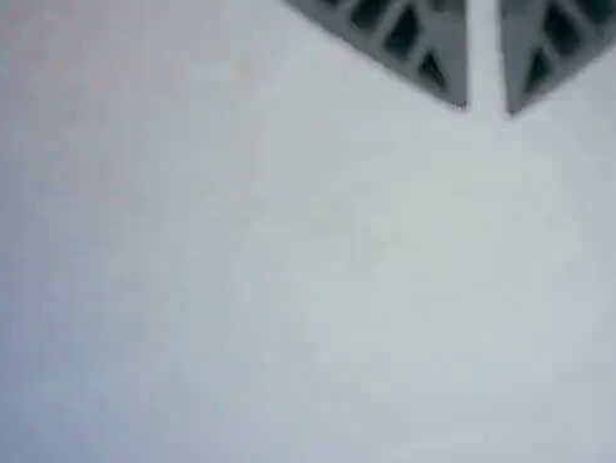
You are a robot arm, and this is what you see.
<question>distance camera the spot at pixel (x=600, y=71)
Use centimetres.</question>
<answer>21.6 cm</answer>
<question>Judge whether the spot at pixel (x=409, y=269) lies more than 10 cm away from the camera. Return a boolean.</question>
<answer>true</answer>
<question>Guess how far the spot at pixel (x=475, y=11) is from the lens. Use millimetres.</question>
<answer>223 mm</answer>
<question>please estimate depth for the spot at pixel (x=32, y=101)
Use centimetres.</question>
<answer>19.9 cm</answer>
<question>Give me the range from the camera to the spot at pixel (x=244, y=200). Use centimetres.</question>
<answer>18.9 cm</answer>
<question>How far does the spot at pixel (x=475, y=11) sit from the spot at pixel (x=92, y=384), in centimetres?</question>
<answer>19.1 cm</answer>
